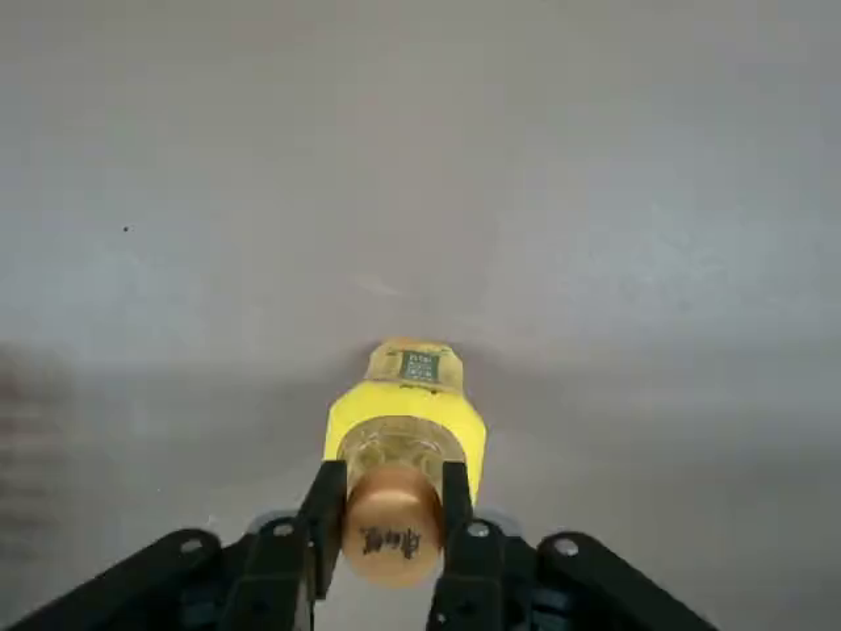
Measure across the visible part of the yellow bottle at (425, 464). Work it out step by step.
Real size ≈ 5.7 cm
Edges: (325, 452), (480, 472)
Size in pixels = √((480 − 325)² + (472 − 452)²) = 156 px
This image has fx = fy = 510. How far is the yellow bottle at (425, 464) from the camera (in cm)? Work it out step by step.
Distance from the camera = focal length × real size / size in pixels = 510 × 5.7 / 156 = 18.6 cm
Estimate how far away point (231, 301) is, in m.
0.374
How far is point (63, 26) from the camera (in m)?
0.372
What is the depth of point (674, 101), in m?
0.374
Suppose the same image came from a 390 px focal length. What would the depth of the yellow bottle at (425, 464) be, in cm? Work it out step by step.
Distance from the camera = focal length × real size / size in pixels = 390 × 5.7 / 156 = 14.2 cm
